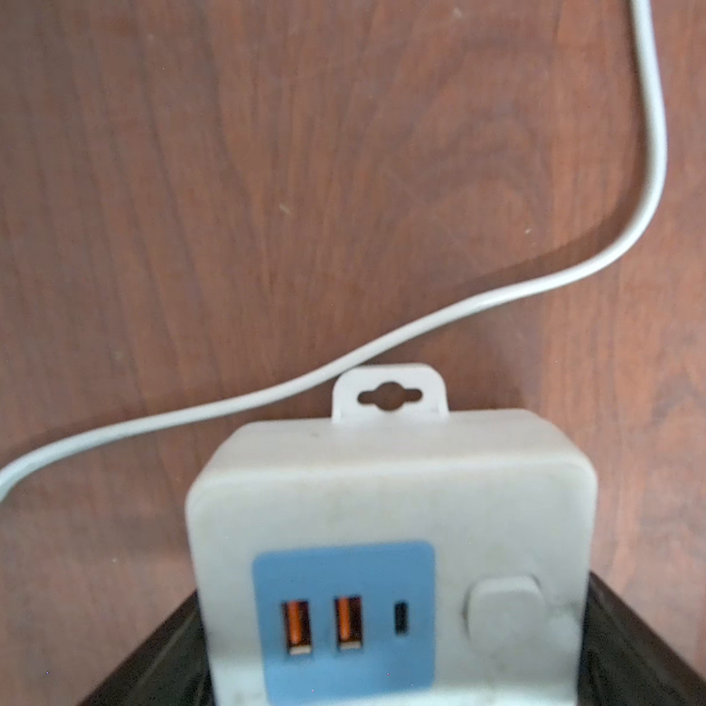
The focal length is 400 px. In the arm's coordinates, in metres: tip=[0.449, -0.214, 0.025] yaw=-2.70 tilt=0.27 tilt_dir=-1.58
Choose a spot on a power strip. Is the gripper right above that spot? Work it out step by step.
Power strip: at (389, 535)
Where the gripper would land: (405, 580)
Error right in the image ≈ -0.006 m
Error up in the image ≈ 0.028 m
Image right, in the arm's axes = (cos(yaw), sin(yaw)) = (cos(-2.70), sin(-2.70)) = (-0.904, -0.427)
Image up, in the arm's axes = (-sin(yaw), cos(yaw)) = (0.427, -0.904)
Move = error right × image right + error up × image up = -0.006 × (-0.904, -0.427) + 0.028 × (0.427, -0.904) = (0.017, -0.023) m
Target = tip + move = (0.449, -0.214) + (0.017, -0.023) = (0.466, -0.237) m
Distance to move = √(0.017² + (-0.023)²) = 0.029 m
Lined up (within 0.02 m)? 0.029 ≥ 0.02, so no
